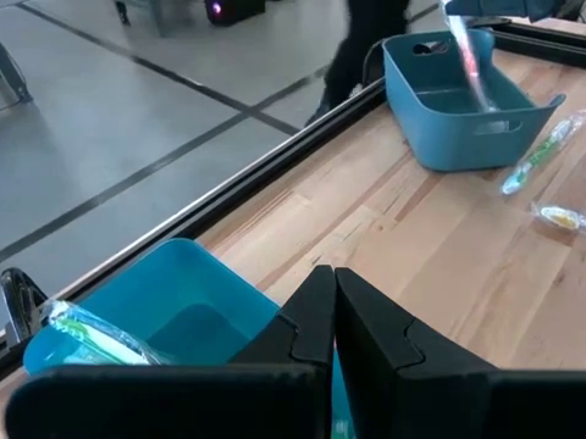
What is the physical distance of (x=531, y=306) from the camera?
310 millimetres

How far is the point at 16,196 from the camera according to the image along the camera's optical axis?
1.897 metres

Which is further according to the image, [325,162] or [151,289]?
[325,162]

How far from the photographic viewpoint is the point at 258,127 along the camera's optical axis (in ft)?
7.259

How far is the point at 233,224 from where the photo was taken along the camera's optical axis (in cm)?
39.9

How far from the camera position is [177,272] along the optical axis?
0.308 m

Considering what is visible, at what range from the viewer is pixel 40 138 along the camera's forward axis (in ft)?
7.506

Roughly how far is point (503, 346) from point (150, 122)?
2.380 metres

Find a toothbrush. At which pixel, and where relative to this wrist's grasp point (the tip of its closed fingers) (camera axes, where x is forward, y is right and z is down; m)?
[88, 335], offset (0.132, -0.137, 0.052)

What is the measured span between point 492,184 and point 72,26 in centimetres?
436.0

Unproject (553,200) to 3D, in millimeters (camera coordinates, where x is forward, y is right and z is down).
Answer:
(391, 261, -19)

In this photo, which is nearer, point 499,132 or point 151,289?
point 151,289

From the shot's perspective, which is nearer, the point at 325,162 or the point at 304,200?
the point at 304,200

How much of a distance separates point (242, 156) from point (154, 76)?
1.286 m

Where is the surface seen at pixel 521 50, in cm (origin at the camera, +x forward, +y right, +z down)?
(63.2, 37.0, -27.3)

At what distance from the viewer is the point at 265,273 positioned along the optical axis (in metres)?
0.353

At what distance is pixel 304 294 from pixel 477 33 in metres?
0.528

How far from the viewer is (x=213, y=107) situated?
2417 millimetres
